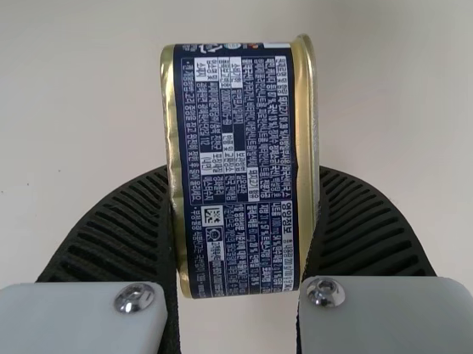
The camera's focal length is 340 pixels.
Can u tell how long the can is It's about 3.0 in long.
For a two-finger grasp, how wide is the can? Roughly 1.8 in.
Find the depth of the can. Somewhere near 3.9 in.
